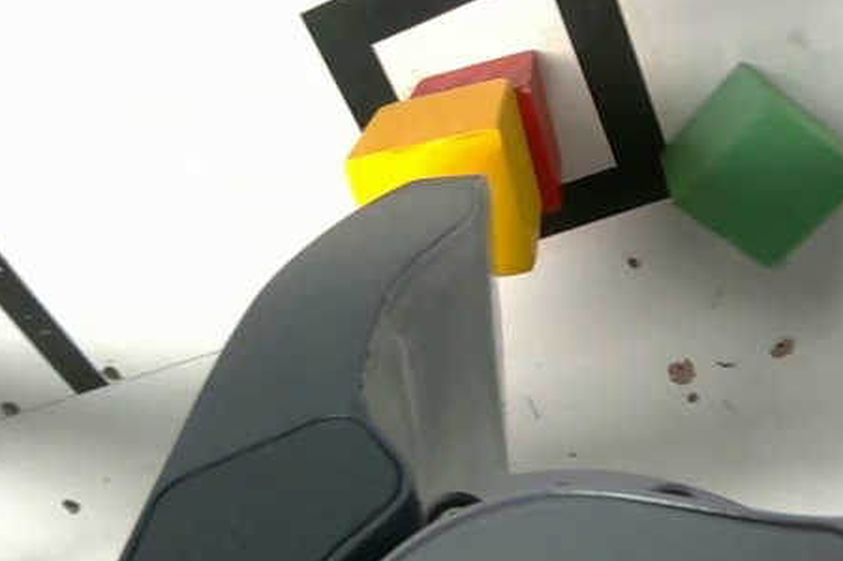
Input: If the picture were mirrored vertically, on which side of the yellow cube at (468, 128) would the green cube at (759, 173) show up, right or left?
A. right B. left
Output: A.
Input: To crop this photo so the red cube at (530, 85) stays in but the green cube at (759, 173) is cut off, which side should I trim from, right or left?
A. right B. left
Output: A.
